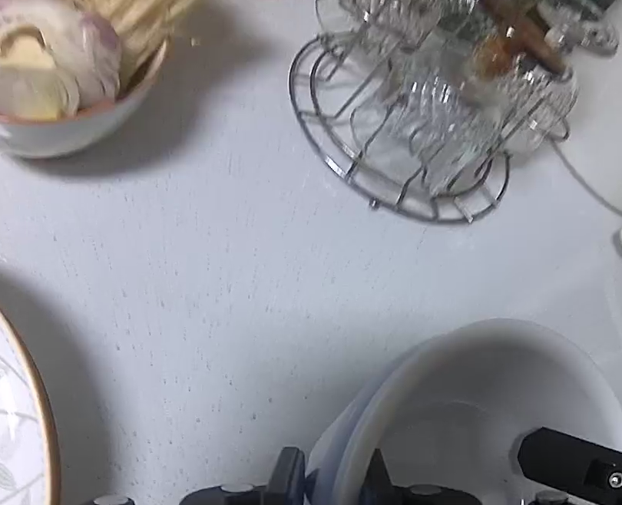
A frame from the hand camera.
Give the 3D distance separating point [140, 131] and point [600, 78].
about 33.6 centimeters
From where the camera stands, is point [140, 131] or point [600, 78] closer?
point [140, 131]
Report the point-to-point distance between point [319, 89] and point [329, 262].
about 12.7 centimeters
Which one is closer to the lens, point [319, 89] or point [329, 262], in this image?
point [329, 262]
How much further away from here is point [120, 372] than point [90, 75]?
about 3.3 centimeters
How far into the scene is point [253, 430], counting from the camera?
about 25.4 centimeters
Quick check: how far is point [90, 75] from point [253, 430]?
about 17.1 centimeters
